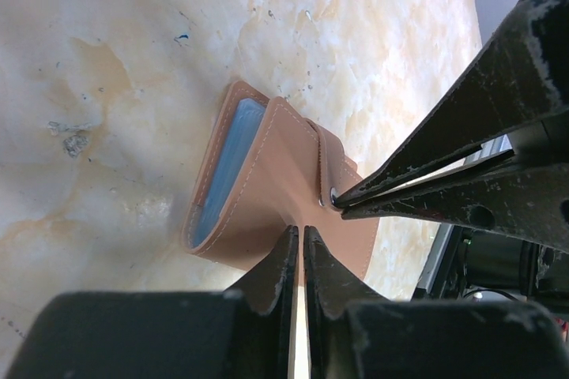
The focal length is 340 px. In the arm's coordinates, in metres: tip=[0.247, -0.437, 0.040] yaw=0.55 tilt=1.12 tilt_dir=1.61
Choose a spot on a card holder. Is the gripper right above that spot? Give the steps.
Card holder: pixel (254, 199)
Where the gripper would land: (259, 229)
Offset right in the image ~ -0.022 m
Offset up in the image ~ 0.015 m
Image right, in the arm's axes = (cos(yaw), sin(yaw)) = (cos(0.55), sin(0.55)) = (0.853, 0.523)
Image up, in the arm's axes = (-sin(yaw), cos(yaw)) = (-0.523, 0.853)
Move = offset right * image right + offset up * image up = -0.022 * (0.853, 0.523) + 0.015 * (-0.523, 0.853) = (-0.027, 0.001) m
Goal = tip + move = (0.247, -0.437) + (-0.027, 0.001) = (0.220, -0.436) m
Distance to move = sqrt((-0.027)**2 + 0.001**2) = 0.027 m
Lined up (within 0.02 m)? 0.027 >= 0.02, so no
